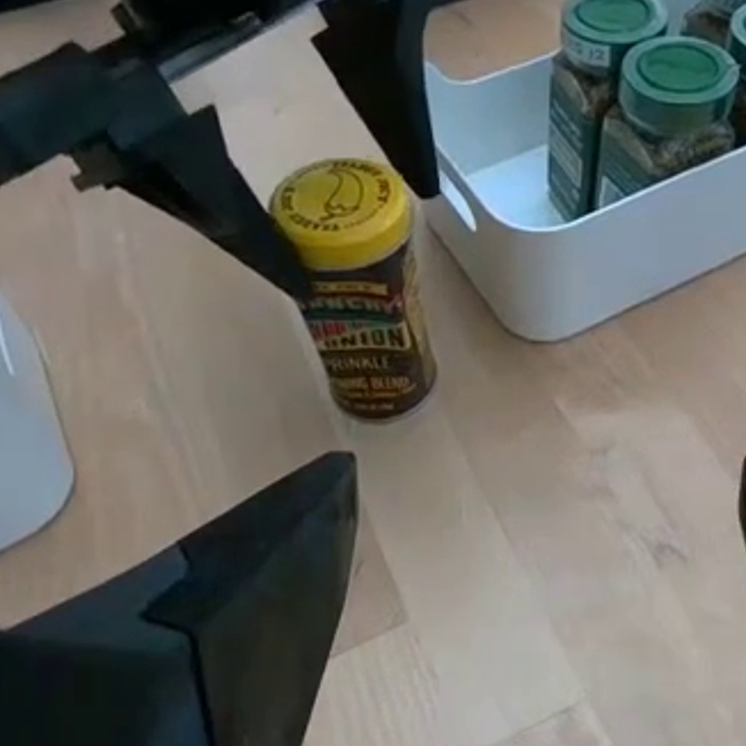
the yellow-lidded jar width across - 0.042 m
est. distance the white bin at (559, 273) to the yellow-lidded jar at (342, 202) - 0.096 m
